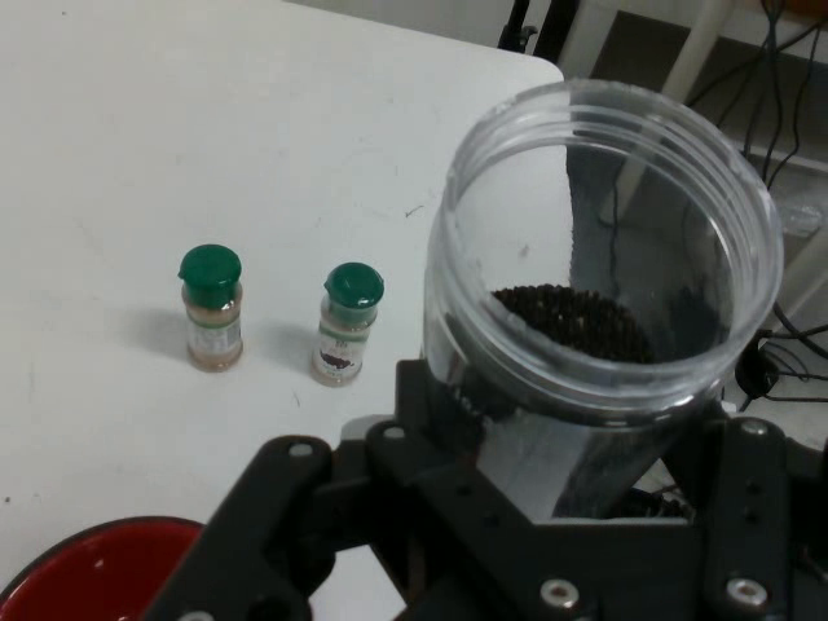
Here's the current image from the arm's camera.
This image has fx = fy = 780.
[request] Give your best guess for how wide the jar at pixel [211, 268] is. Use centimetres.
[reply] about 3.3 cm
